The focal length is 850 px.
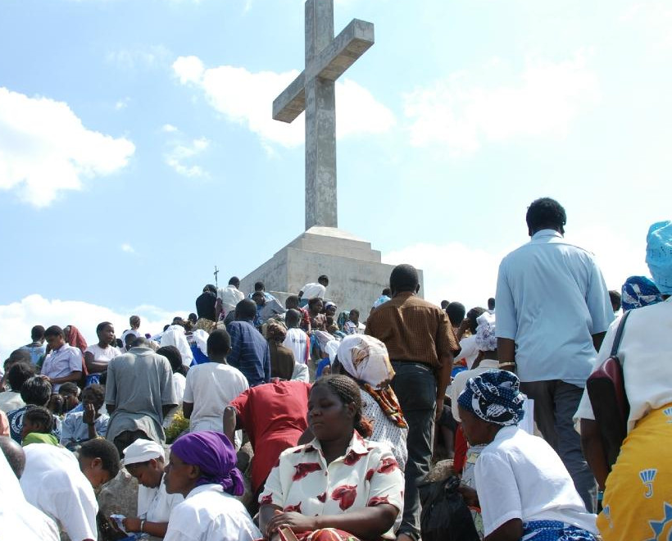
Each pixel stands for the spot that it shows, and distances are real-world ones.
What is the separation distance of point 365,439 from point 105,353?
263 inches

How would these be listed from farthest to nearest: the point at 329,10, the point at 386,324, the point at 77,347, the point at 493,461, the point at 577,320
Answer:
the point at 329,10 → the point at 77,347 → the point at 386,324 → the point at 577,320 → the point at 493,461

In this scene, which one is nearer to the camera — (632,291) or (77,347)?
(632,291)

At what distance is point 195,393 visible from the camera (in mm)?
6724

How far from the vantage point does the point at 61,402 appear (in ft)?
28.0

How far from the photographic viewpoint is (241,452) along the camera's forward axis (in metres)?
6.44

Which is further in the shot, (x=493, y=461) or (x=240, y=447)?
(x=240, y=447)

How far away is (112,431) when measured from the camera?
713 cm

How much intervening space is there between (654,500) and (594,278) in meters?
2.58

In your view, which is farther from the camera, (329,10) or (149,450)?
(329,10)

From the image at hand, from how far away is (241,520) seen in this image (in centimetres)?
391

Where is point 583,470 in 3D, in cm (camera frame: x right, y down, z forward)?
(131, 106, 459)

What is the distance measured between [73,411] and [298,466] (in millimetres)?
4925

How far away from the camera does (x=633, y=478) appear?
2.70m

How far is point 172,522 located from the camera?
379cm

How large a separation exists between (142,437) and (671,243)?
5.10m

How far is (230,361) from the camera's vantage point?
24.7ft

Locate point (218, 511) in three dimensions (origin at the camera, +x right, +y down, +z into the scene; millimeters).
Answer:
(-531, 1084, 3853)

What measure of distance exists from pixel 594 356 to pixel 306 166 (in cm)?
1229

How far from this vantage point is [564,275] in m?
4.97

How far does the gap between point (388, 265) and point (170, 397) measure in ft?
30.7

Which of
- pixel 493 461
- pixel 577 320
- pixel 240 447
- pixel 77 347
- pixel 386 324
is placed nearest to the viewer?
pixel 493 461

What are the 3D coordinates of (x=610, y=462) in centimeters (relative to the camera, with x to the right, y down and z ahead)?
(97, 68, 307)
